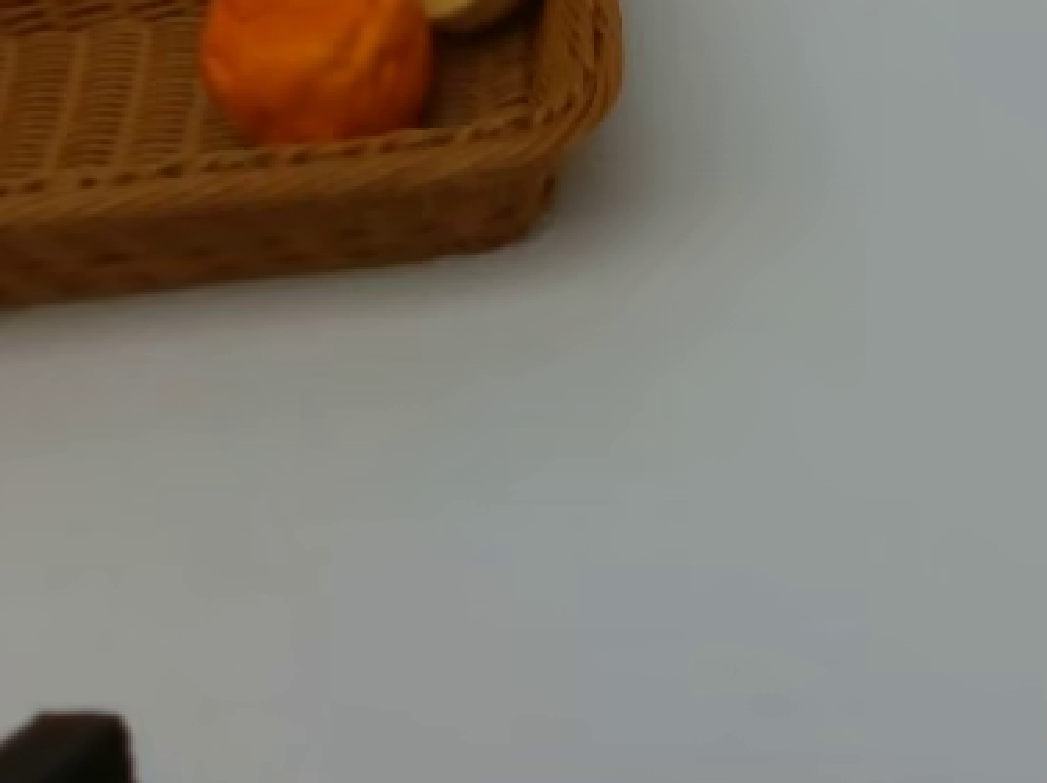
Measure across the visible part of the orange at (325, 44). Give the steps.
Real span ~ 7.3 cm
Edge pixels: (201, 44), (431, 44)
Span in the image = 431 - 201 = 230 px
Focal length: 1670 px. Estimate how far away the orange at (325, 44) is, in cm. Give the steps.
Distance from the camera = focal length * real span / span in the image = 1670 * 7.3 / 230 = 53.0 cm
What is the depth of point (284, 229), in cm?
51.5
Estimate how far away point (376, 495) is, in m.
0.480
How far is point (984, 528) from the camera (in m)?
0.455
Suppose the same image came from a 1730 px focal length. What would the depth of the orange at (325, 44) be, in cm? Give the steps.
Distance from the camera = focal length * real span / span in the image = 1730 * 7.3 / 230 = 54.9 cm
